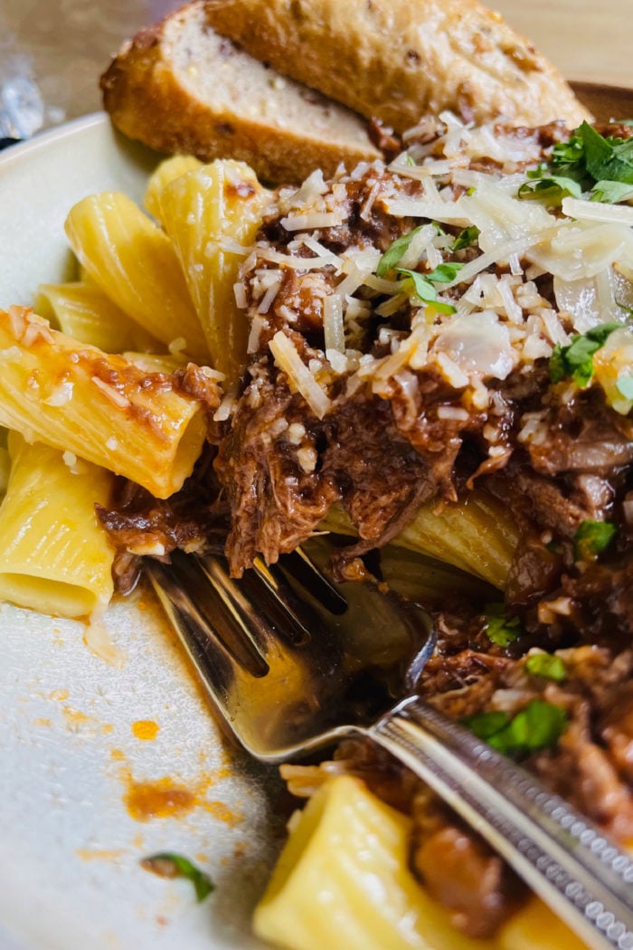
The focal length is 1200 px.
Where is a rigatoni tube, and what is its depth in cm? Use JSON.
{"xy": [136, 268], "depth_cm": 24.5}
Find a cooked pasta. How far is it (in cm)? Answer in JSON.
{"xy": [214, 248], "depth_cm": 22.7}
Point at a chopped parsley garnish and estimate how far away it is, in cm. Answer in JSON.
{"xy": [521, 728], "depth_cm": 17.3}
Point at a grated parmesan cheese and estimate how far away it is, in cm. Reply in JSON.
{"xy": [299, 374], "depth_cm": 20.0}
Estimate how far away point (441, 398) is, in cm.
19.2
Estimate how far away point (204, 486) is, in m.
0.24
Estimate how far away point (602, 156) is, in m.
0.22
